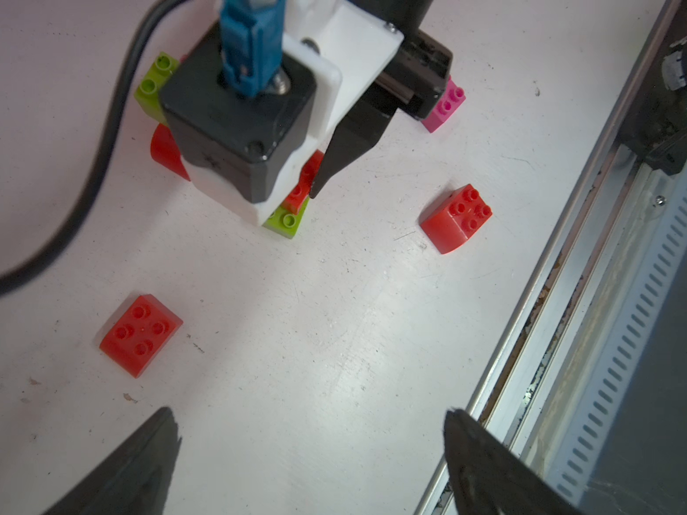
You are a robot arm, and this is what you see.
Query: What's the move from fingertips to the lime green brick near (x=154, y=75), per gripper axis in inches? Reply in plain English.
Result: 3.5 inches to the left, 3.9 inches up and 5.4 inches forward in the gripper frame.
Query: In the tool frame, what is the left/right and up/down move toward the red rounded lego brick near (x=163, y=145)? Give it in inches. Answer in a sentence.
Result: The gripper should go 4.0 inches to the left and 2.4 inches up.
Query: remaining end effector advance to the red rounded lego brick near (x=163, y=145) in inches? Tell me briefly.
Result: 6.4 inches in the pointing direction.
